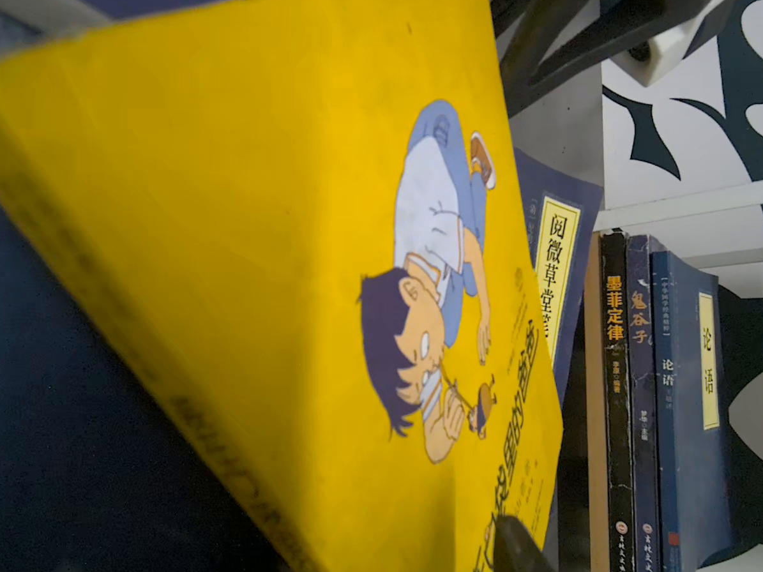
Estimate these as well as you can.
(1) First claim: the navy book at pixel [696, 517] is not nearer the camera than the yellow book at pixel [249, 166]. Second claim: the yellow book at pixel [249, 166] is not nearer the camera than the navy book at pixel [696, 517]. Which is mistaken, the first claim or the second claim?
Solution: the second claim
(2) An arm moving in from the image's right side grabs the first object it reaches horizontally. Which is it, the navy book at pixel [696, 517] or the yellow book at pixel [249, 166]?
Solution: the navy book
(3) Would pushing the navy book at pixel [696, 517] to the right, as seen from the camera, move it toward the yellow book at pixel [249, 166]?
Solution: no
